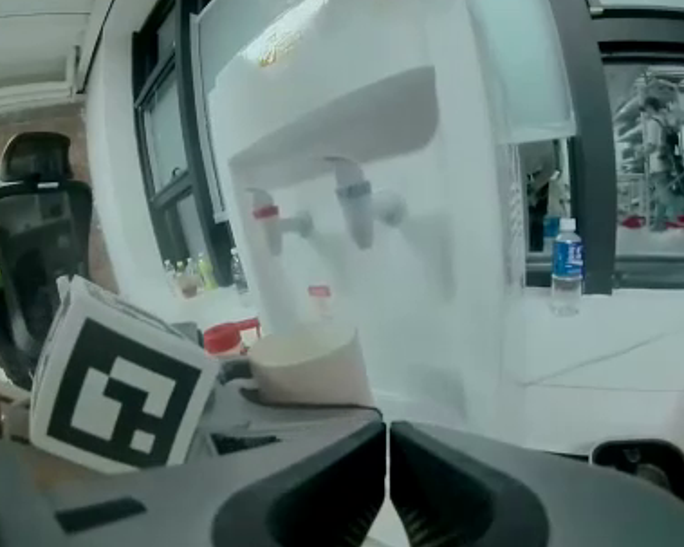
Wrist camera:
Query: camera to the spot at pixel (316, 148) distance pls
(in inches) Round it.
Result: About 9 in.
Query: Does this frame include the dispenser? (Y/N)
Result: Y.
